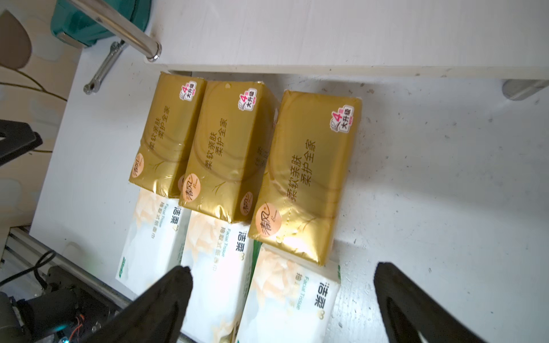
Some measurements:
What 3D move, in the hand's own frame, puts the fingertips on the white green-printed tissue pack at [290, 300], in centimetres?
right: 1, down: 11, forward: 6

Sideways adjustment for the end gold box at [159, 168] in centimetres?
left: 16

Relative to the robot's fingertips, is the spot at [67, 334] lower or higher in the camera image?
lower

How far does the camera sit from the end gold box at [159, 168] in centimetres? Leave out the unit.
25

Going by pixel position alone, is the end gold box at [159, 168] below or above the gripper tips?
above

